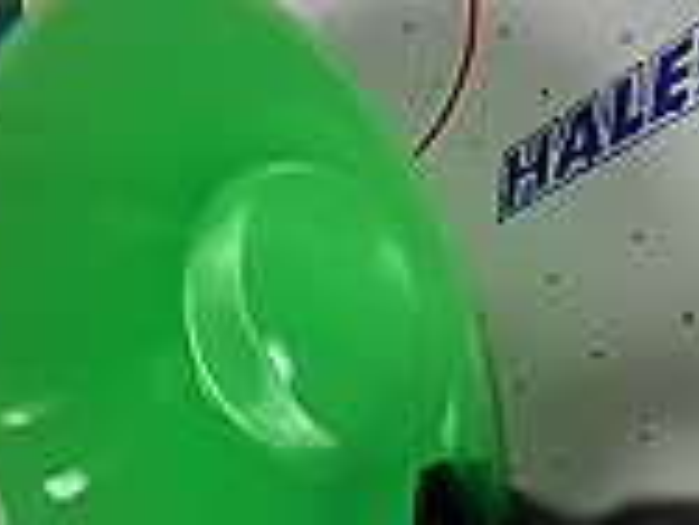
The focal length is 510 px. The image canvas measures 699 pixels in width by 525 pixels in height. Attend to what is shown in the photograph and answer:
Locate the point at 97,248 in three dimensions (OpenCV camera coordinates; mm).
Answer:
(-85, -5, 177)

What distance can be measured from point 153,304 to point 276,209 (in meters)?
0.06

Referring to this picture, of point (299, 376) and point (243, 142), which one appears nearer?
point (243, 142)

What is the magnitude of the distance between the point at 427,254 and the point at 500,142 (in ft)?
0.29

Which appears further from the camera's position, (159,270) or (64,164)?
(159,270)

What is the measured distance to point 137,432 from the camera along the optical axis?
184mm

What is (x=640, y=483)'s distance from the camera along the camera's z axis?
0.452 feet

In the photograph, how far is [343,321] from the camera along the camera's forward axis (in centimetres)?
16.1

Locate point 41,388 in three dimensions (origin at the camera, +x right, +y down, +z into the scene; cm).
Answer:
(-10.4, 4.3, 17.7)

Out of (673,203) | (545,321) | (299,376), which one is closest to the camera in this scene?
(673,203)

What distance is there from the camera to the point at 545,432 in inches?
6.02

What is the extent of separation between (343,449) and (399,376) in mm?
39

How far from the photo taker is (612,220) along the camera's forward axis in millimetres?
140

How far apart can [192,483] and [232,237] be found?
8.6 cm

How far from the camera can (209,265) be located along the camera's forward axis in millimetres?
186

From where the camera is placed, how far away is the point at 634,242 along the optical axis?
0.14 metres

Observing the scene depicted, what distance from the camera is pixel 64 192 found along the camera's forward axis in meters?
0.16

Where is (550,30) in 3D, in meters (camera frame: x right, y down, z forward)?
(0.061, -0.071, 0.150)

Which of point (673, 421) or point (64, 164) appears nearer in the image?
point (673, 421)

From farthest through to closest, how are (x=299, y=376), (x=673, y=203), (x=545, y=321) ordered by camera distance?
(x=299, y=376) > (x=545, y=321) > (x=673, y=203)

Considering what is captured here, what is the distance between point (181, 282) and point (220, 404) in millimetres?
48

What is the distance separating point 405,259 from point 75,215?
10.9cm

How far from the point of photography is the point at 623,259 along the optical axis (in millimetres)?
139
